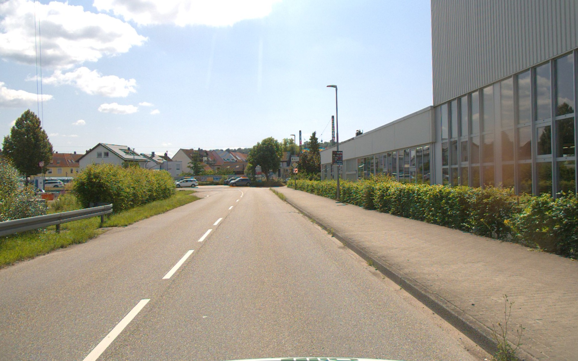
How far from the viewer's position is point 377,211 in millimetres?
19011

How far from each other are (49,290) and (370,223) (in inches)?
372

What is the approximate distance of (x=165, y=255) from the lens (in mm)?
9994

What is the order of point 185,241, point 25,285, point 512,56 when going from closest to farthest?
point 25,285 → point 185,241 → point 512,56

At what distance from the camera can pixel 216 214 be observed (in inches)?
840

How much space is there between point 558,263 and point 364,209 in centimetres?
1341

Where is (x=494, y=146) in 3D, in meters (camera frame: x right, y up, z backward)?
(6.69, 0.98, -16.20)

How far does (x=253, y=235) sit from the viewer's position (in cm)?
1314

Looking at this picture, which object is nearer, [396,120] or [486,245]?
[486,245]

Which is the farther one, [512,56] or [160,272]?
[512,56]

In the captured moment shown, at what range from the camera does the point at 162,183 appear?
36482mm

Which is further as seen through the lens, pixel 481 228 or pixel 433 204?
pixel 433 204

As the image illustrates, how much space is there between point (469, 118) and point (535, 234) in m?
9.91

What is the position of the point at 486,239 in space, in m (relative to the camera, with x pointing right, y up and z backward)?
(3.93, -1.20, -9.91)

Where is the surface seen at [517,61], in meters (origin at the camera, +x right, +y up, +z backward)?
(6.71, 3.32, -14.59)

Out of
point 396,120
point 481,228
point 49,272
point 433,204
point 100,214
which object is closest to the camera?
point 49,272

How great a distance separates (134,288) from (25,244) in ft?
20.3

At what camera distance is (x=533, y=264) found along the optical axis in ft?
23.6

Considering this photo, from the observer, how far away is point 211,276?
7.71 meters

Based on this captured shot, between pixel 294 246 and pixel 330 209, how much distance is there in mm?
10810

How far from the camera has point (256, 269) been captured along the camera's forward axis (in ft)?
27.2

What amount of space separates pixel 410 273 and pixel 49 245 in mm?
8705

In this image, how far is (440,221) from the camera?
43.6 ft
